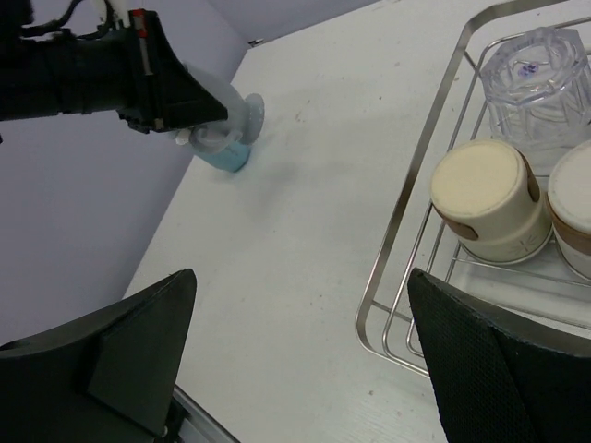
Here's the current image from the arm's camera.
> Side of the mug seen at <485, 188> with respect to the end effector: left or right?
Right, as far as I can tell.
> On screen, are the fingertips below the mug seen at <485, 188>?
Yes.
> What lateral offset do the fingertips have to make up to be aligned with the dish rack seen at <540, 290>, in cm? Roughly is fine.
Approximately 20 centimetres to the right.
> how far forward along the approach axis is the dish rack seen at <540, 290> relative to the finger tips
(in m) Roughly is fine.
I'd say 0.07 metres.
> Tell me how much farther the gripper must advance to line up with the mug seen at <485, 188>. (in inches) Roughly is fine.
4 inches more.
